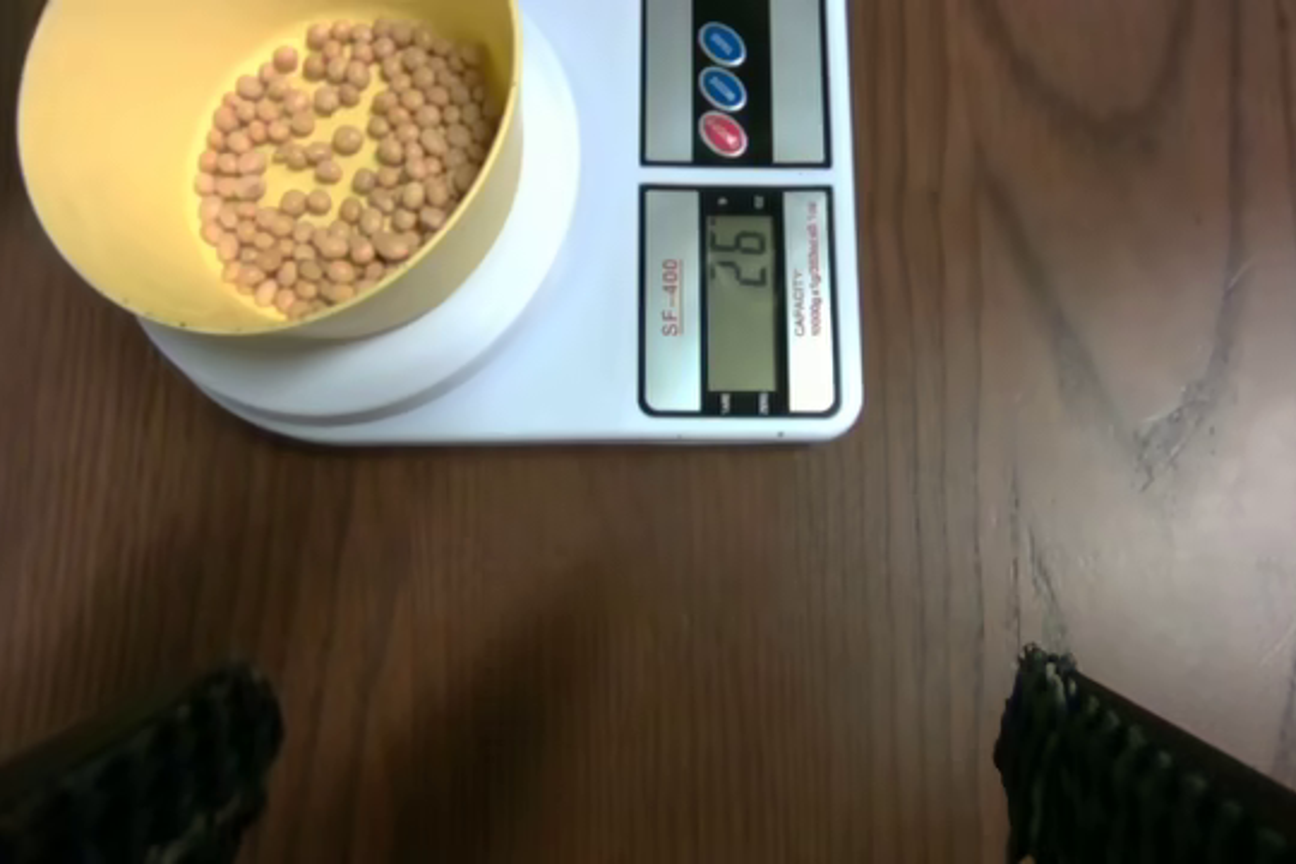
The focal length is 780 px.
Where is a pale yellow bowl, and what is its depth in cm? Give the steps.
Pixel: (135, 63)
Endpoints: (22, 169), (519, 169)
Size in pixels = 519 − 22 = 497 px
Actual size ≈ 11.5 cm
Distance from the camera = focal length × actual size / size in pixels = 780 × 11.5 / 497 = 18.0 cm
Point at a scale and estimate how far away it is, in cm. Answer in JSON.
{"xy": [646, 325], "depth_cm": 21.8}
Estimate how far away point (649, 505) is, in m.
0.23
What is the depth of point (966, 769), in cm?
20.7
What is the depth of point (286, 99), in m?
0.22
